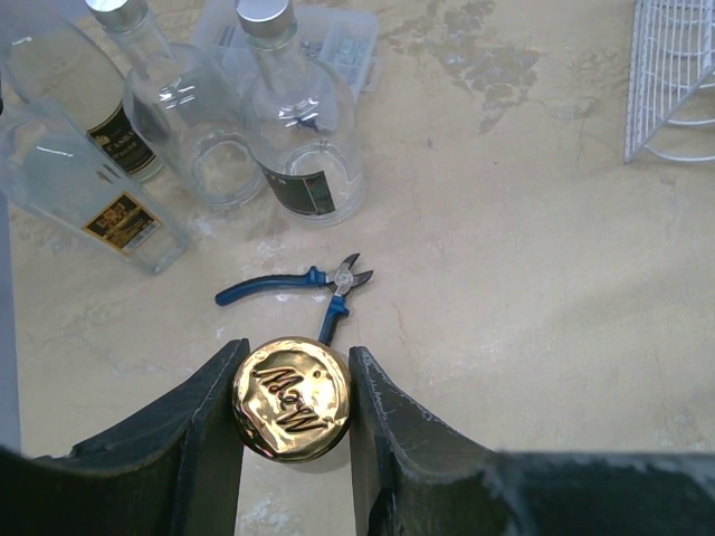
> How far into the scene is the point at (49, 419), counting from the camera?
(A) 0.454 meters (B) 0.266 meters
(A) 0.454 meters
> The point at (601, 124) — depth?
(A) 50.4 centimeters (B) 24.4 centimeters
(A) 50.4 centimeters
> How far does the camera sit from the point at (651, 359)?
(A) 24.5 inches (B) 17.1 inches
(B) 17.1 inches
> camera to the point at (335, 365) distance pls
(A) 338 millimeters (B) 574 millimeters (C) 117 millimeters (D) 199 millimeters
(C) 117 millimeters
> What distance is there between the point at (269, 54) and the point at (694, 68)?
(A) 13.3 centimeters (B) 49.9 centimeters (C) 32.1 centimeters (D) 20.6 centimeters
(C) 32.1 centimeters
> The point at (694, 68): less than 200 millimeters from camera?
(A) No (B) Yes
(A) No
